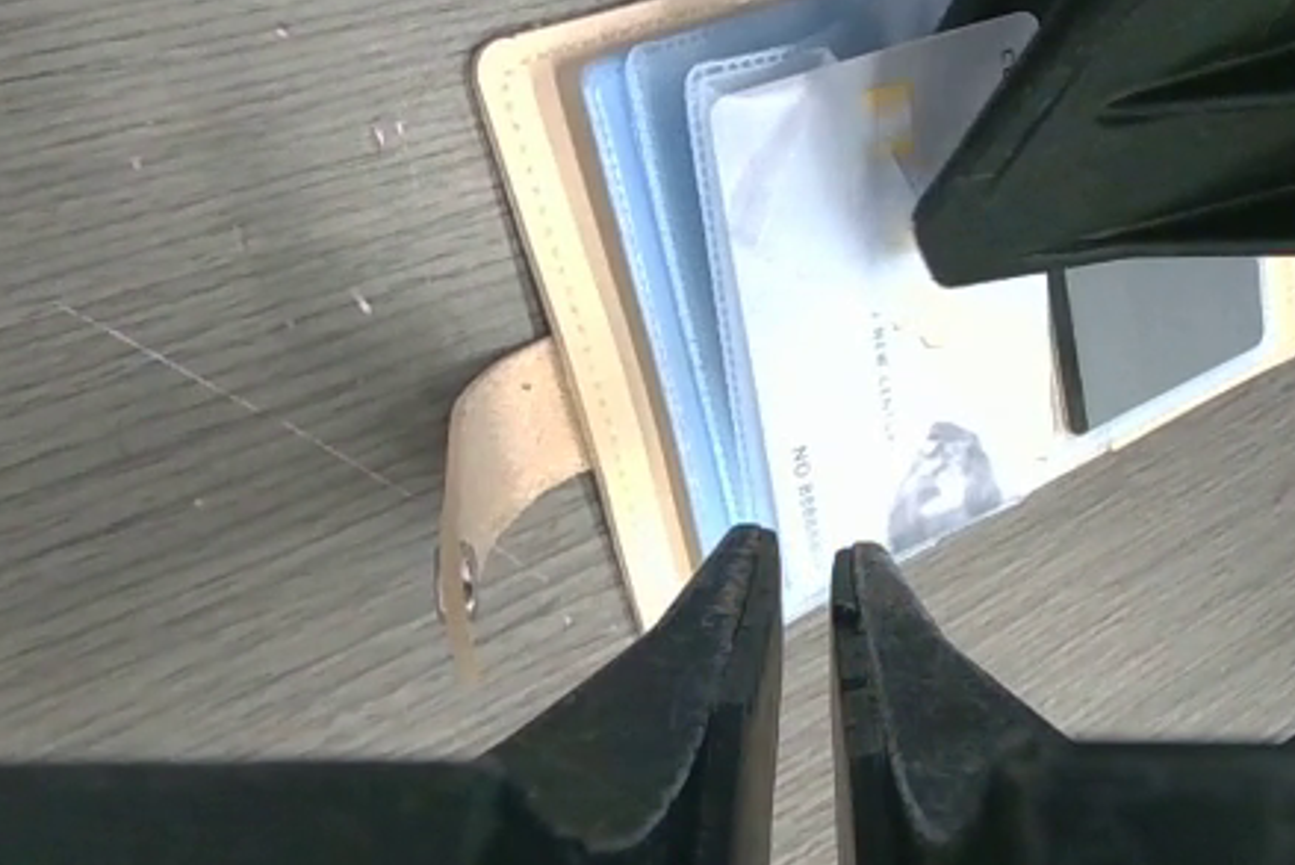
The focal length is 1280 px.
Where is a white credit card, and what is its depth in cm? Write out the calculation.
Position in the image: (901, 364)
Edge pixels: (861, 61), (954, 530)
Size in pixels = sqrt((954 - 861)^2 + (530 - 61)^2) = 478 px
Real size ≈ 8.2 cm
Distance = focal length * real size / size in pixels = 1280 * 8.2 / 478 = 22.0 cm
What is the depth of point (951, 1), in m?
0.192
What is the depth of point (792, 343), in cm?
19.6
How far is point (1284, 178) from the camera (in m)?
0.164
